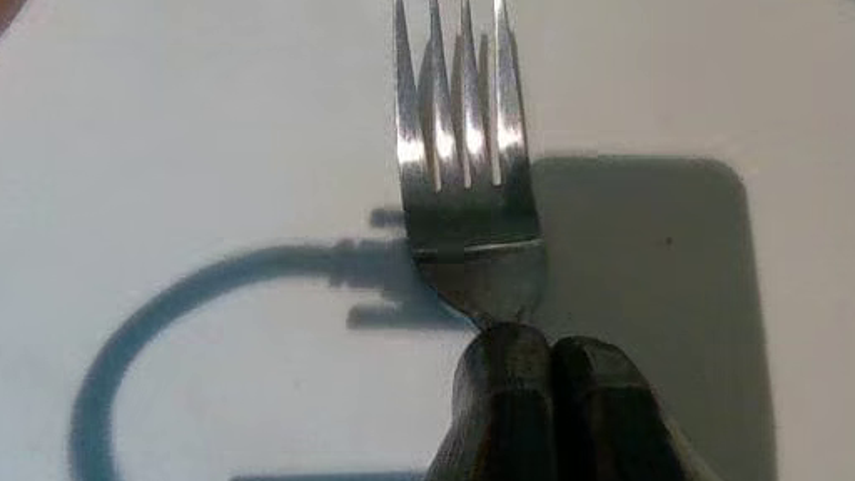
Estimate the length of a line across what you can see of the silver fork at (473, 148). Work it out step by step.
Real size ≈ 2.6 cm
Edge pixels: (397, 160), (525, 141)
Size in pixels = √((525 − 397)² + (160 − 141)²) = 129 px
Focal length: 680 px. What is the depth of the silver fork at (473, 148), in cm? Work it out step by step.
Distance from the camera = focal length × real size / size in pixels = 680 × 2.6 / 129 = 13.7 cm
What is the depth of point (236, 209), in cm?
12.7
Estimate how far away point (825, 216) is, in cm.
14.2
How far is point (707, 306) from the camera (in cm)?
12.9
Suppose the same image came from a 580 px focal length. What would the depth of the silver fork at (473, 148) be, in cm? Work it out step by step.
Distance from the camera = focal length × real size / size in pixels = 580 × 2.6 / 129 = 11.7 cm
